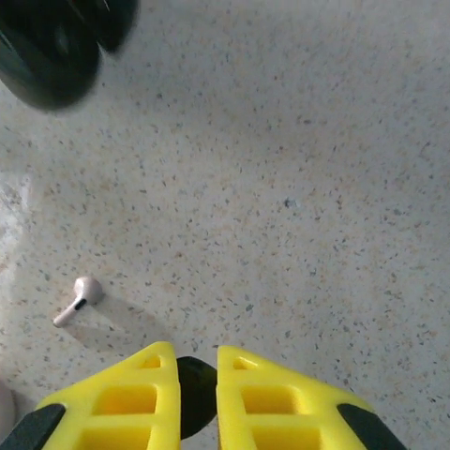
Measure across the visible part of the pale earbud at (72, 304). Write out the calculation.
Physical size ~ 3.3 cm
Opposite edges: (53, 324), (97, 280)
Apparent size = sqrt((97 - 53)**2 + (324 - 280)**2) = 62 px
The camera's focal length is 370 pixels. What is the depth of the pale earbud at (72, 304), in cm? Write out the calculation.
Depth = focal length * physical size / apparent size = 370 * 3.3 / 62 = 19.7 cm
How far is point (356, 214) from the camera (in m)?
0.24
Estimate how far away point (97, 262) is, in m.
0.22
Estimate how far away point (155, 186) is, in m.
0.24
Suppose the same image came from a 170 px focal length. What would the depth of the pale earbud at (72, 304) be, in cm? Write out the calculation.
Depth = focal length * physical size / apparent size = 170 * 3.3 / 62 = 9.0 cm
